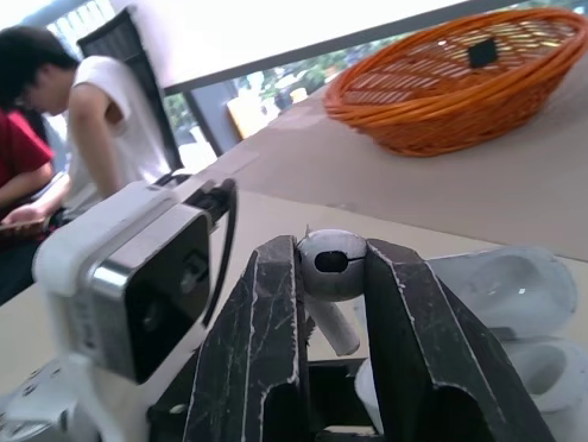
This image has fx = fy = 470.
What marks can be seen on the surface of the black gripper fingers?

The black fingers have pale scratches and worn edges.

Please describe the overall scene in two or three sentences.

A black two-fingered gripper holds a small white item above a light-coloured table, with a camera mounted on a white bracket at the left. An orange basket sits farther back on the table, and a white container with hollows is at the right. Two people are partly visible in the blurry background at the upper left.

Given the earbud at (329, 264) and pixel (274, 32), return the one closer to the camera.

the earbud at (329, 264)

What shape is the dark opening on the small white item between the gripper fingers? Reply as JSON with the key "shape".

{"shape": "oval"}

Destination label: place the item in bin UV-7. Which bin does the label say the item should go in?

The item should go in bin UV-7.

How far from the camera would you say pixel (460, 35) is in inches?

21.9 inches

